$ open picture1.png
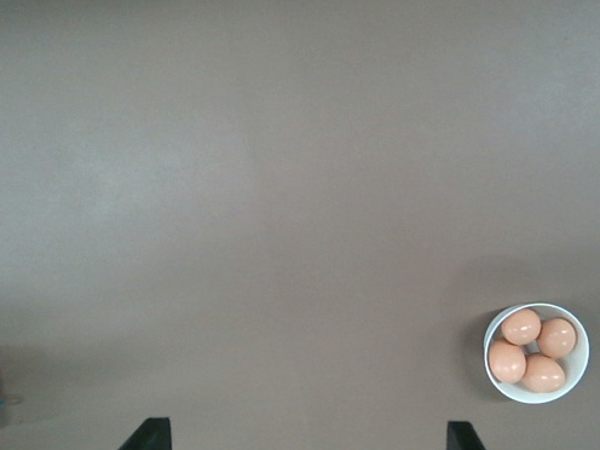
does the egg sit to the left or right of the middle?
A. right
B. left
A
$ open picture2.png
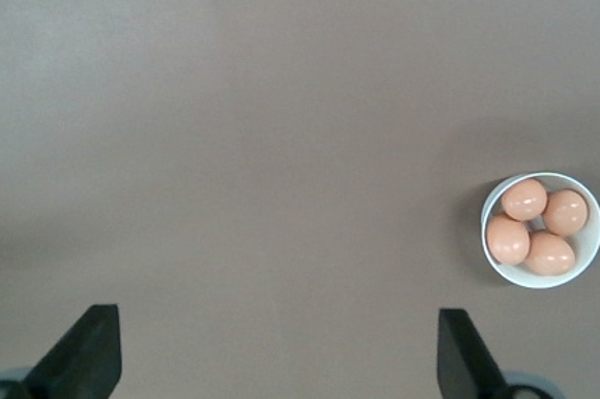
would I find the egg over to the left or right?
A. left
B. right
B
